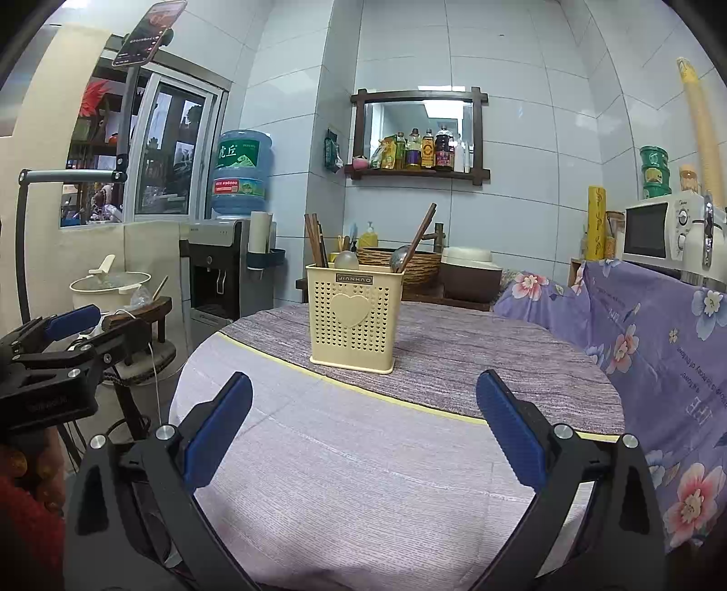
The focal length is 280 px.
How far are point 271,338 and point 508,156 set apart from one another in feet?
4.58

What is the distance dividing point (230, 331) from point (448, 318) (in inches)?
20.94

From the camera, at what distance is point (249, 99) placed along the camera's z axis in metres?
1.19

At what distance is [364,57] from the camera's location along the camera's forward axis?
1.31 metres

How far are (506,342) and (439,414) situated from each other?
323mm

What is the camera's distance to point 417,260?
1.06 m

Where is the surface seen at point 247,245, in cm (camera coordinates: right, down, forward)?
(-47.3, -19.6, 105.5)

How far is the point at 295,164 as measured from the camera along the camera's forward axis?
3.791 ft

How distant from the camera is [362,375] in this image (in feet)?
1.33

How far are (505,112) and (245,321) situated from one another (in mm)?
1557

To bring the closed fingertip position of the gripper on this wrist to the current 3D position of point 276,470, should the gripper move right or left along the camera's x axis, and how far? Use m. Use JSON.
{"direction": "left", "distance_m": 0.080}

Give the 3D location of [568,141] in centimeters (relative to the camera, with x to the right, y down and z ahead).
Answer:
(110.1, -81.9, 103.7)

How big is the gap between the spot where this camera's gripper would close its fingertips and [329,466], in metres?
0.16

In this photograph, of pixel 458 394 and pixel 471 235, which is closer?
pixel 458 394

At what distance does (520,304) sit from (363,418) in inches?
30.92

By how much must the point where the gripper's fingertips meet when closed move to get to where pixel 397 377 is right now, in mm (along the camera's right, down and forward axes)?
(48, 89, 275)

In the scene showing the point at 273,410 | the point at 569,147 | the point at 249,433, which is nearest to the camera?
the point at 249,433

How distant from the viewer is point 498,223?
1276mm

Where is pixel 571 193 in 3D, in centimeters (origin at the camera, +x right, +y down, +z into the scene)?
(108.6, -52.2, 109.9)

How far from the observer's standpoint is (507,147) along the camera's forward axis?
3.865 ft

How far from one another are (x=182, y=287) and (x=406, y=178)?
1.25m

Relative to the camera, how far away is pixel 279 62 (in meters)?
1.08

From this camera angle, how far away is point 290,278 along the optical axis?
1.26 m

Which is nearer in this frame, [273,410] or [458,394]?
[273,410]

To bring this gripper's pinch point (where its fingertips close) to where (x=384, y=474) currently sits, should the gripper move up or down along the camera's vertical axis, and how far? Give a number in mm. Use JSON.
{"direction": "down", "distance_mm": 127}

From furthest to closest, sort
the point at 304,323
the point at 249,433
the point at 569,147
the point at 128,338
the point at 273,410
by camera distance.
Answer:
the point at 569,147 > the point at 304,323 > the point at 273,410 > the point at 249,433 > the point at 128,338

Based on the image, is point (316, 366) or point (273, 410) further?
point (316, 366)
